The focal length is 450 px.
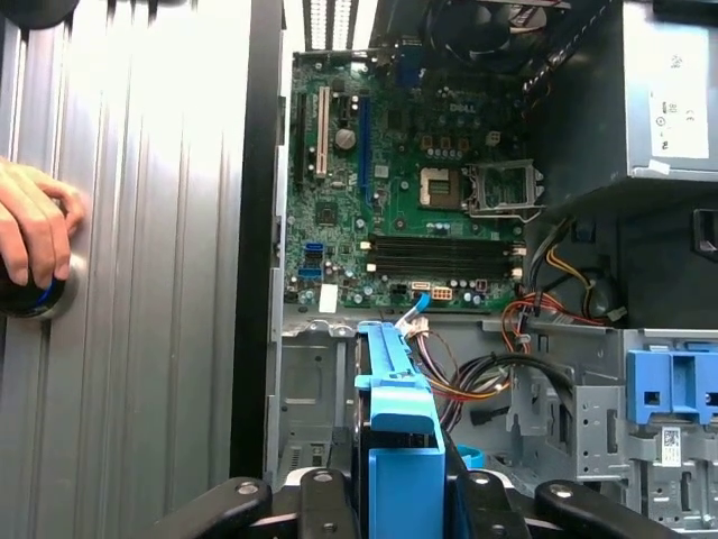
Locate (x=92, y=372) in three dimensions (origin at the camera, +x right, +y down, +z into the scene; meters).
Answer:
(-0.253, 0.092, 0.418)

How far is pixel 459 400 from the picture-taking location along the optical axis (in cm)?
37.2

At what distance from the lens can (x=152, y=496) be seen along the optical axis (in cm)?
41.5

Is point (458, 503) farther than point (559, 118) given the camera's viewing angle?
No

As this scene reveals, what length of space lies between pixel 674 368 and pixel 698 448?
56 mm

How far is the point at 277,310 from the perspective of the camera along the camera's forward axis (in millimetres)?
270

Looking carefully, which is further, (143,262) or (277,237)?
(143,262)

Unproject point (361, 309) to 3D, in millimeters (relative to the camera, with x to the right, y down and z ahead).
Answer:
(3, 32, 425)

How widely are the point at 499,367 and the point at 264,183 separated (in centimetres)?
27.0

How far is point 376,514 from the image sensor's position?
112 mm

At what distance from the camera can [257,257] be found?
26.3 cm

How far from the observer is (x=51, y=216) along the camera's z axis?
382 millimetres

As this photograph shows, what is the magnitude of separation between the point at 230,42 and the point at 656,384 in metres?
0.48

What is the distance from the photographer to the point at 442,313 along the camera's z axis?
44.4cm

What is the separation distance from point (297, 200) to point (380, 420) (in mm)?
336

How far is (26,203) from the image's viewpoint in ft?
1.19

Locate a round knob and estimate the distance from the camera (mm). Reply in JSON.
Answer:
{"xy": [44, 299], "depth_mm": 395}
